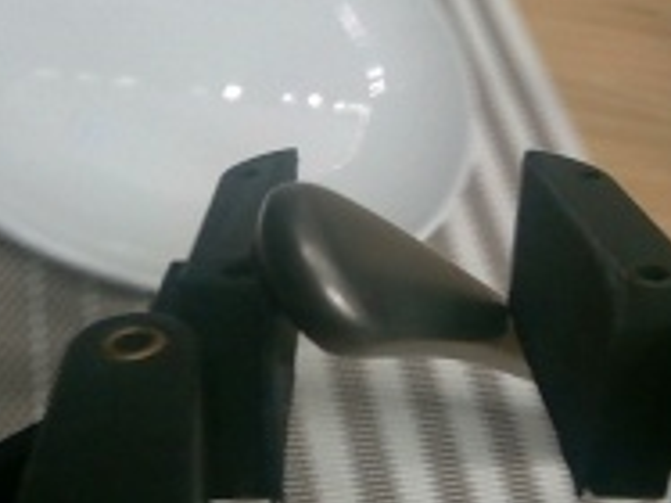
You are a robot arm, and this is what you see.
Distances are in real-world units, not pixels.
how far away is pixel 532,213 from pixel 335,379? Somewhere around 4.8 in.
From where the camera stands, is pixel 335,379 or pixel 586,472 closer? Pixel 586,472, it seems.
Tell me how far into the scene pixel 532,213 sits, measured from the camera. Roughly 4.0 in.
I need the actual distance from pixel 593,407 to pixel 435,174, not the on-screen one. Around 6.8 in, point to point.
